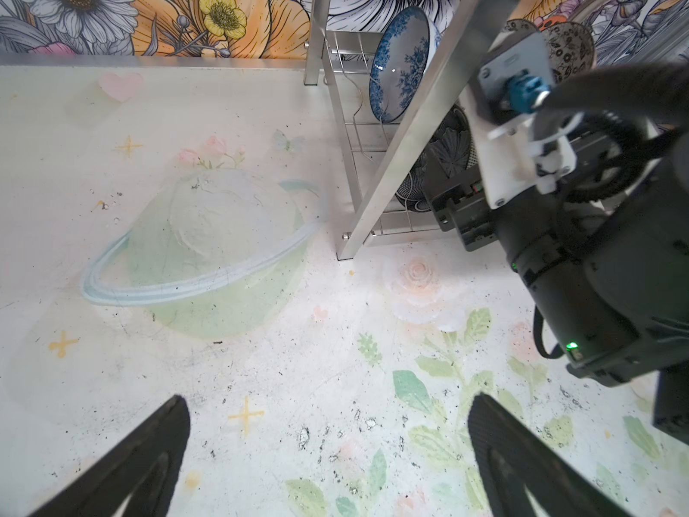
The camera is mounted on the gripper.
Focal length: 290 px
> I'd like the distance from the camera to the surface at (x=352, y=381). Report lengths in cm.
About 31.6cm.
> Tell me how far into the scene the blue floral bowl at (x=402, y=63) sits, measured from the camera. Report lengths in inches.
The depth is 15.6in.
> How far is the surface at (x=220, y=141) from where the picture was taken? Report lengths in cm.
It's 37.2cm away.
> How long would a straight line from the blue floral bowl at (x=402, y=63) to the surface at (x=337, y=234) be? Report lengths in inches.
I get 9.5in.
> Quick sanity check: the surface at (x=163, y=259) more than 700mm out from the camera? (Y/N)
N
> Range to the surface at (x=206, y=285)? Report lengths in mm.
That's 313mm.
